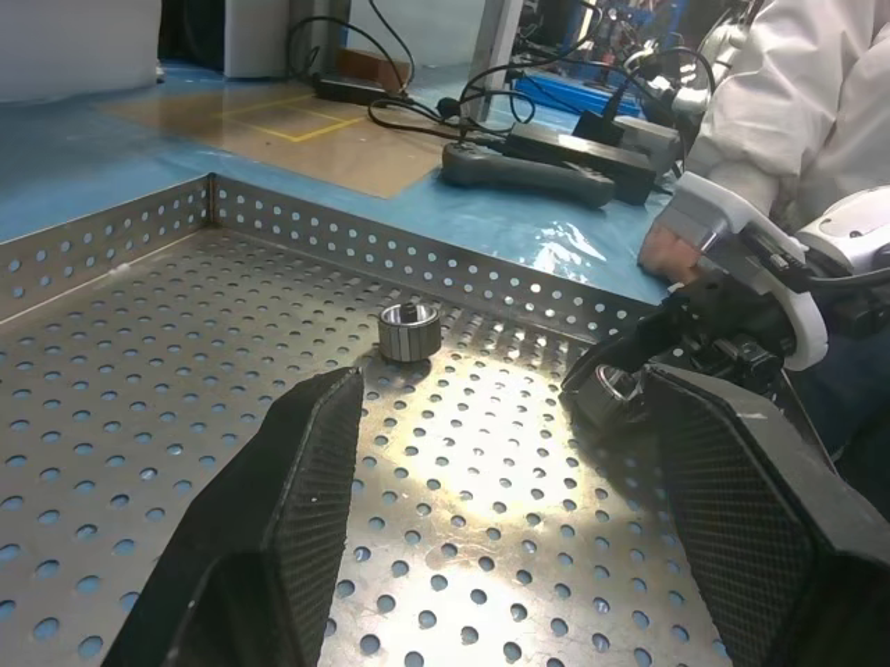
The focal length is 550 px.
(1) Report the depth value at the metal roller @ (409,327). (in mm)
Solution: 294 millimeters
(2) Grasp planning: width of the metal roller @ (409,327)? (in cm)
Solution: 3.3 centimeters
